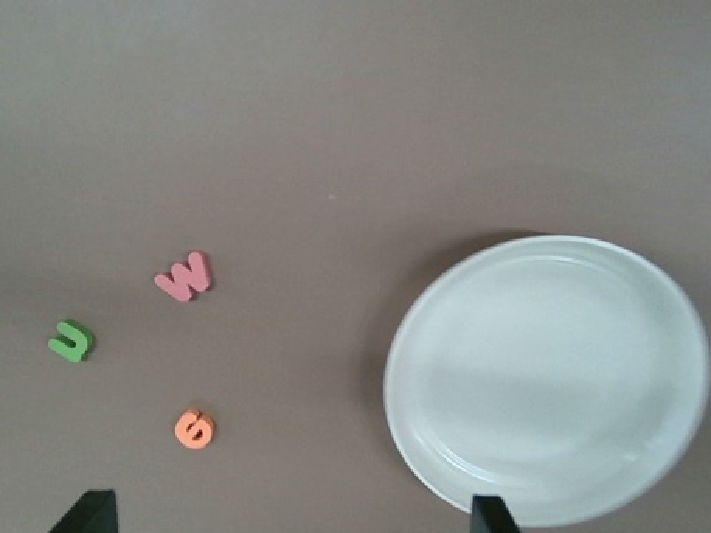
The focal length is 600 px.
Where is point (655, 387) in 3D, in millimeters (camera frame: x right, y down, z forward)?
(194, 78, 388)

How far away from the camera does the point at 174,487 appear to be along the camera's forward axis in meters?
0.430

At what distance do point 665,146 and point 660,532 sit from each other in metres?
0.269

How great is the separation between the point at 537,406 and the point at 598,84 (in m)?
0.205

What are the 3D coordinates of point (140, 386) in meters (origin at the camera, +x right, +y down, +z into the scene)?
(-0.150, 0.084, 0.412)

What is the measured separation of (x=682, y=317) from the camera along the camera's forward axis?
1.196 ft

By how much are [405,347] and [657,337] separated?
0.158 meters

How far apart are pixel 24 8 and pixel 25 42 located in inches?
0.75

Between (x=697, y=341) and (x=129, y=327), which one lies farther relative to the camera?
(x=129, y=327)

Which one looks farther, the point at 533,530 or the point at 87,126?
the point at 533,530

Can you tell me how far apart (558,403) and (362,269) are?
158 millimetres

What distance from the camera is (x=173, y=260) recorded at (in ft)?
1.278

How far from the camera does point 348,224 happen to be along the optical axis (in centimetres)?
38.0

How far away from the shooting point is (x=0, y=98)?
36.9 centimetres

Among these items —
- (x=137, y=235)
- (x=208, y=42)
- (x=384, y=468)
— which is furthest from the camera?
(x=384, y=468)

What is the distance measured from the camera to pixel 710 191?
0.368 m

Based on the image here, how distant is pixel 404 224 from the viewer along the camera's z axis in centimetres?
37.9

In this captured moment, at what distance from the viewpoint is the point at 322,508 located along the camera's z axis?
1.410 ft

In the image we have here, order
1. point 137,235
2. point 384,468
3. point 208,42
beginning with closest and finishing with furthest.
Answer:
point 208,42, point 137,235, point 384,468

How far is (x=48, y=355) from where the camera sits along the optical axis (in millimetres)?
409

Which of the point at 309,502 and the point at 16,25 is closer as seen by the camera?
the point at 16,25

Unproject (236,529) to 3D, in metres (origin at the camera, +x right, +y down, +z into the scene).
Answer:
(-0.089, 0.196, 0.437)

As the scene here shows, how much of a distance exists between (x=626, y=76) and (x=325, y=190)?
0.616ft
